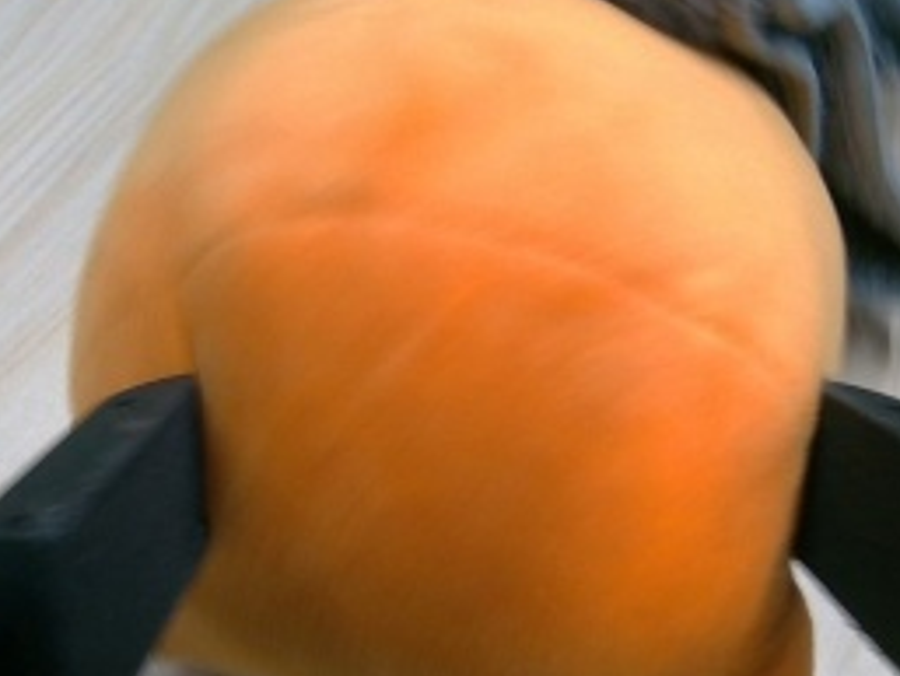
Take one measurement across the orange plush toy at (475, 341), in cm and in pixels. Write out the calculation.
True size ≈ 9.2 cm
Edge pixels: (89, 272), (816, 402)
Size in the image = √((816 - 89)² + (402 - 272)²) = 739 px
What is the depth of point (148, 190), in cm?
9.5
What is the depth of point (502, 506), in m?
0.081
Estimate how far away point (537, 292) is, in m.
0.081
